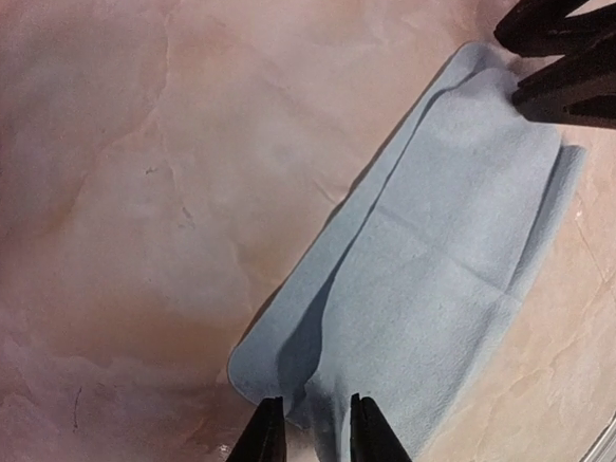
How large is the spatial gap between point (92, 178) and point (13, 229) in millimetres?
30

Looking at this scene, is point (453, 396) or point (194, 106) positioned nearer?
point (194, 106)

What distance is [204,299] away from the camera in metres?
0.10

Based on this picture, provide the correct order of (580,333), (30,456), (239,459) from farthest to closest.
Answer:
(580,333)
(30,456)
(239,459)

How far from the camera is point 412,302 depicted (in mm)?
107

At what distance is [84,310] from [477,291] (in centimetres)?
11.8

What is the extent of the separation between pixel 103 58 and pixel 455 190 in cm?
10.9

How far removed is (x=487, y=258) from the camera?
11.1 centimetres

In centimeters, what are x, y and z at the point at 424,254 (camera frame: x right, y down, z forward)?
(3.4, 0.7, 10.6)

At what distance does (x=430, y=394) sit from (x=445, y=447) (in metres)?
0.03

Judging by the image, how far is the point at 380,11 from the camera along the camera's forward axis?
98 mm

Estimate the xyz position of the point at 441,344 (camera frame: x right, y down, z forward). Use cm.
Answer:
(4.2, 3.6, 11.0)

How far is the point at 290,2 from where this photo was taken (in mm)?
93

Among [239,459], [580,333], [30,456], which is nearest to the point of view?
[239,459]

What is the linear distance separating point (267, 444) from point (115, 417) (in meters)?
0.05

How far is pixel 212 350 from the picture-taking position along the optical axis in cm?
9.6

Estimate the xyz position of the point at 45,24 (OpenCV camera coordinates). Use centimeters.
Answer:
(-7.7, -6.0, 7.8)

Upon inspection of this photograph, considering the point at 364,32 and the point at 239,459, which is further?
the point at 364,32

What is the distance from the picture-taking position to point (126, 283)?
3.55 inches

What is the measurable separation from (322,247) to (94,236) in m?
0.06

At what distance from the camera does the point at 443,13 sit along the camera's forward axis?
103 mm

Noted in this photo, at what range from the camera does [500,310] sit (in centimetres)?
11.5

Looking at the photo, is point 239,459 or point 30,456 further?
point 30,456
